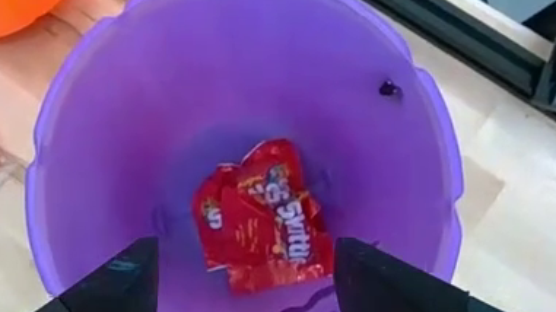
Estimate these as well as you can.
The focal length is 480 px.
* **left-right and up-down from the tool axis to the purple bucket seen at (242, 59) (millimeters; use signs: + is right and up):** [5, 28]
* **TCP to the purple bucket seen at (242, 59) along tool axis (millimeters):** 167
